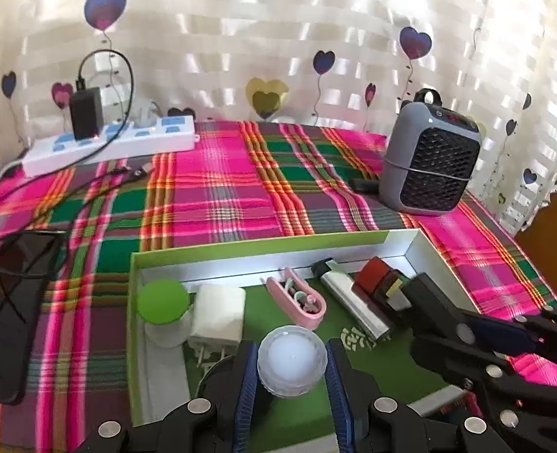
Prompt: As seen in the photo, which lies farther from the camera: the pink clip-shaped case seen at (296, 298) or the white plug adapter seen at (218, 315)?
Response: The farther one is the pink clip-shaped case.

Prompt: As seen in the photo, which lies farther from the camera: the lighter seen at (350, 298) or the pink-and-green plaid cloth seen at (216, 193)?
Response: The farther one is the pink-and-green plaid cloth.

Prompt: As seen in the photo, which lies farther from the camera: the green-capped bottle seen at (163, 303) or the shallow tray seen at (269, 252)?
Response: The farther one is the shallow tray.

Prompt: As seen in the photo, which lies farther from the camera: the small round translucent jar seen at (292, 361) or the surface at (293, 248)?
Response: The farther one is the surface at (293, 248).

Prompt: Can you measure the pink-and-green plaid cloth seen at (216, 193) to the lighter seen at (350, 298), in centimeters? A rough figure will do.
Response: Just about 17 centimeters.

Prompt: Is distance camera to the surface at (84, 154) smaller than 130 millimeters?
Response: No

